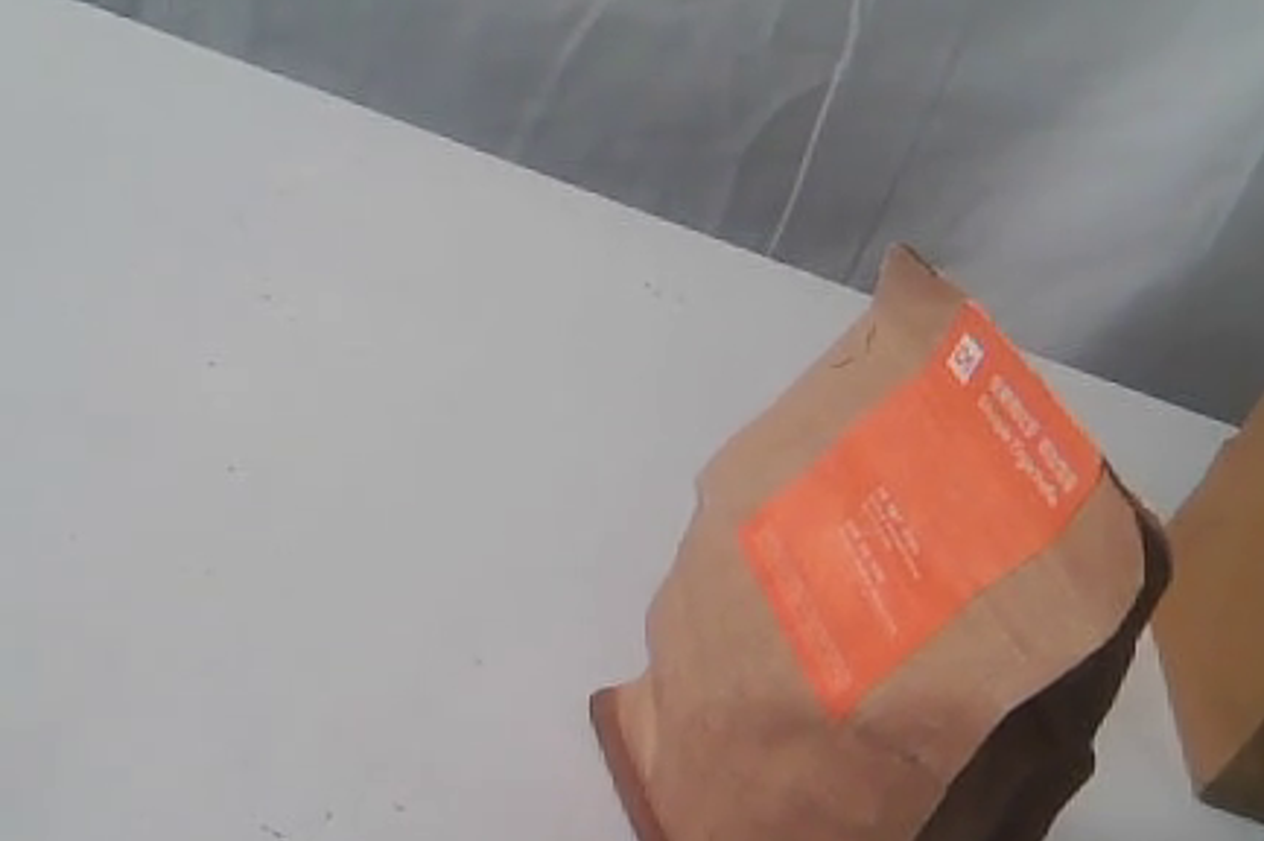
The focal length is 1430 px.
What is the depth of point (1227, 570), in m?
0.53
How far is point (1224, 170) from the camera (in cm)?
78.0
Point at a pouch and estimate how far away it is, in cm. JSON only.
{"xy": [891, 652], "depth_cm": 33.1}
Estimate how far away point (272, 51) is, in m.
0.80
